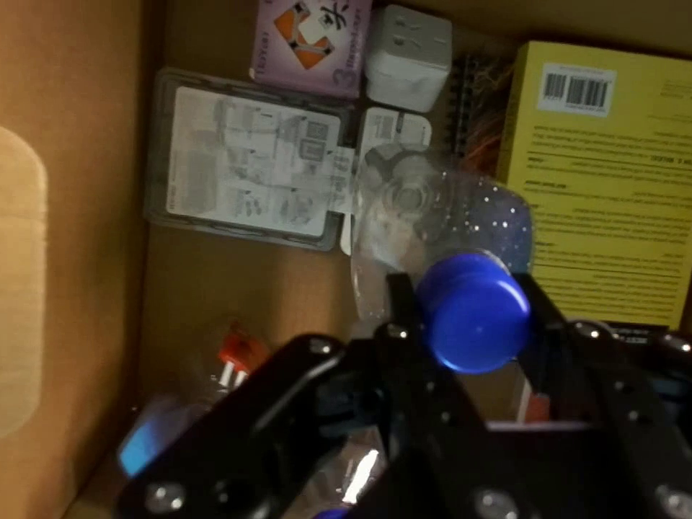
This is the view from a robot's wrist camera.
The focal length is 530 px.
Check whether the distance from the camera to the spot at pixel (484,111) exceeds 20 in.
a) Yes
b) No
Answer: b) No
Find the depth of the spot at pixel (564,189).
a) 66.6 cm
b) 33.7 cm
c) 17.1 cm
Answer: b) 33.7 cm
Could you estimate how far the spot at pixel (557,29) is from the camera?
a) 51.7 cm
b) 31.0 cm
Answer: b) 31.0 cm
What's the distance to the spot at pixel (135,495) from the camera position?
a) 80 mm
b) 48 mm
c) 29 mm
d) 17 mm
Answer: a) 80 mm
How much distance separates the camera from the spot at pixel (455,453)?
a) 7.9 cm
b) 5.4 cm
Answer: a) 7.9 cm
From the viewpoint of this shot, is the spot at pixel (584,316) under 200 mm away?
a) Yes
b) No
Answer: b) No
